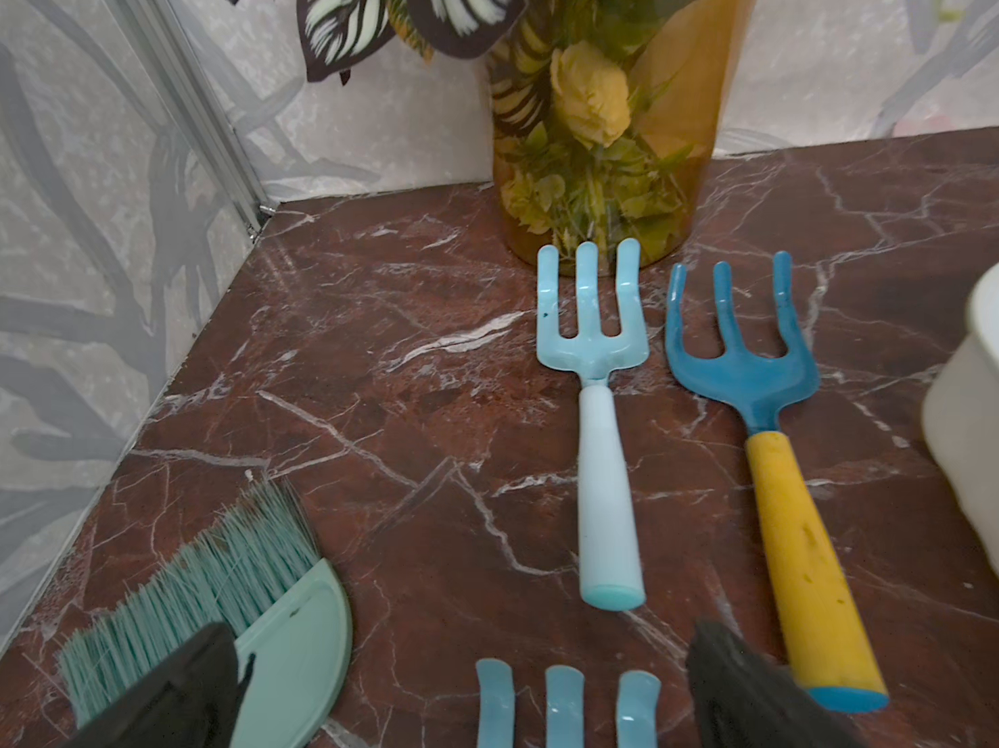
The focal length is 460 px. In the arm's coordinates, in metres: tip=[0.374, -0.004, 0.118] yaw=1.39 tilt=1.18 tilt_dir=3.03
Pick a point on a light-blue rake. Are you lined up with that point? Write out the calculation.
Light-blue rake: at (565, 728)
Spot straight below the gripper: (512, 716)
Gap right in the picture ≈ 0.020 m
Gap up in the picture ≈ -0.004 m
Picture right, in the arm's axes = (cos(yaw), sin(yaw)) = (cos(1.39), sin(1.39)) = (0.180, 0.984)
Picture up, in the arm's axes = (-sin(yaw), cos(yaw)) = (-0.984, 0.180)
Move = gap right × picture right + gap up × picture up = 0.020 × (0.180, 0.984) + (-0.004) × (-0.984, 0.180) = (0.008, 0.019) m
Target = tip + move = (0.374, -0.004) + (0.008, 0.019) = (0.382, 0.015) m
Distance to move = √(0.008² + 0.019²) = 0.021 m
Lined up (within 0.02 m)? 0.021 ≥ 0.02, so no
